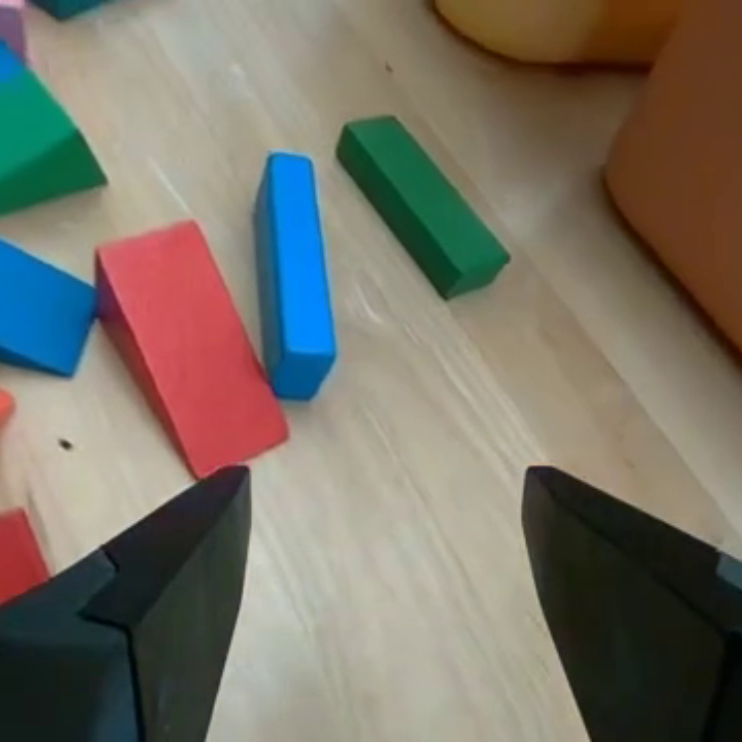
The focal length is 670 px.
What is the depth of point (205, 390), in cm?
17.1
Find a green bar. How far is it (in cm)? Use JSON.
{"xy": [458, 254], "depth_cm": 22.1}
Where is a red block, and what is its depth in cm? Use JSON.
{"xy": [170, 318], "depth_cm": 17.1}
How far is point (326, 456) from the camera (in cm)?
18.3
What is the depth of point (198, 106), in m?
0.246
